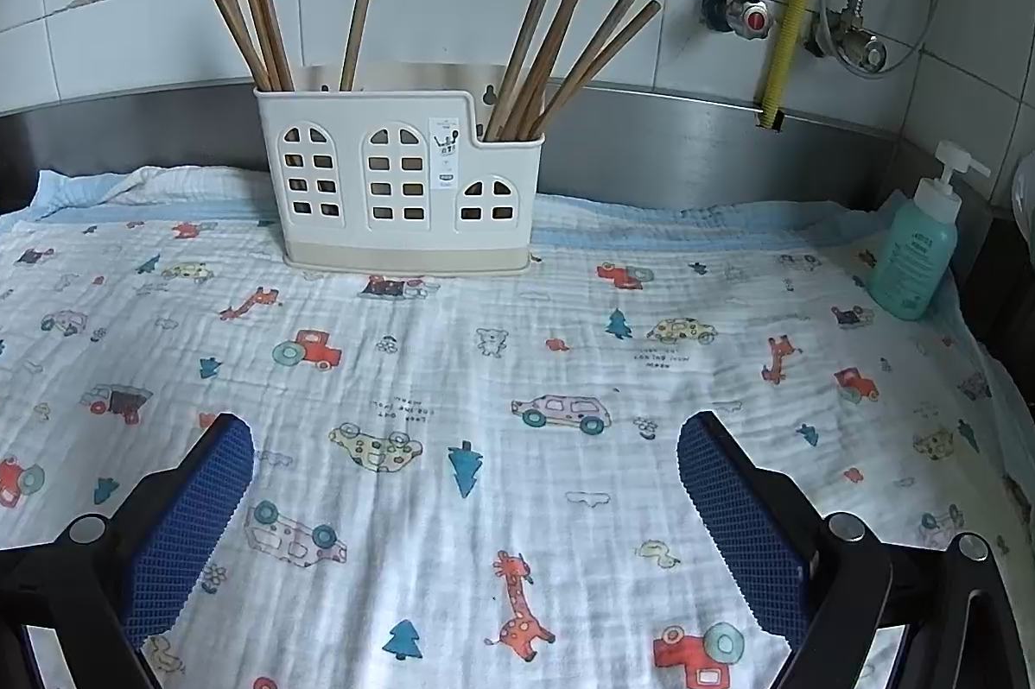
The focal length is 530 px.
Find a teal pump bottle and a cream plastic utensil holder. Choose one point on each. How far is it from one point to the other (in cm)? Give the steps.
Teal pump bottle: at (906, 276), depth ≈ 34.2 cm
Cream plastic utensil holder: at (388, 179), depth ≈ 35.1 cm
Gap across the image ≈ 44.0 cm
Depth gap = 35.1 - 34.2 = 0.9 cm
Distance = √(gap across the image² + depth gap²) = √(44.0² + 0.9²) = 44.0 cm
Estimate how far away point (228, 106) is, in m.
0.459
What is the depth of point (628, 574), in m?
0.207
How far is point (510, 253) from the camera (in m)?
0.390
